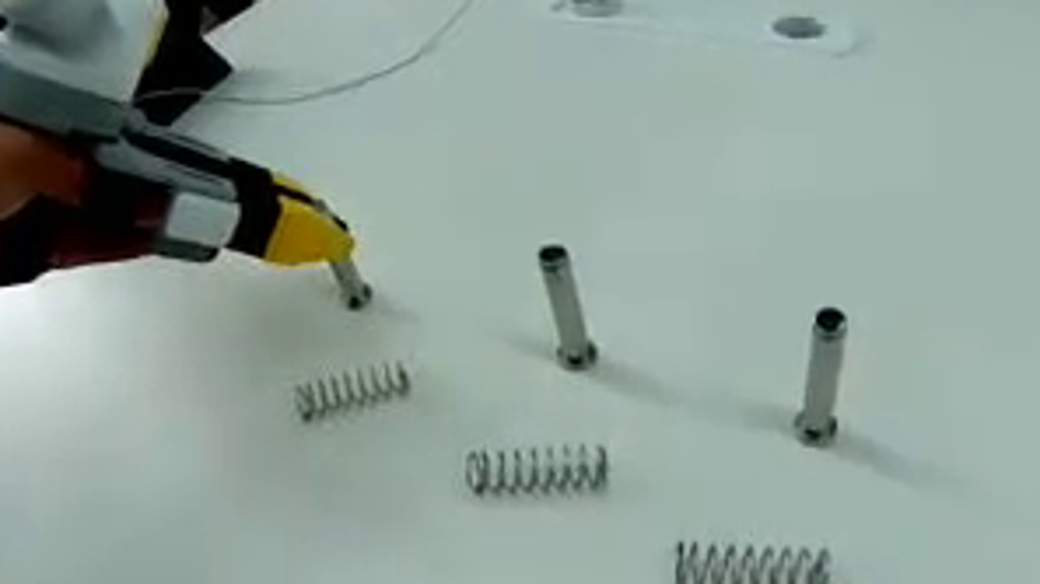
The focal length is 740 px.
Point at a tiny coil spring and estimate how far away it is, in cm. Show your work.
Pixel: (498, 466)
Endpoints: (467, 473), (607, 468)
Apparent span = sqrt((607 - 467)**2 + (473 - 468)**2) = 140 px
True span ~ 5.2 cm
Distance from the camera = focal length * true span / apparent span = 740 * 5.2 / 140 = 27.5 cm
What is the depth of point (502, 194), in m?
0.408
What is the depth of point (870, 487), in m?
0.216
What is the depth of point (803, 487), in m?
0.226
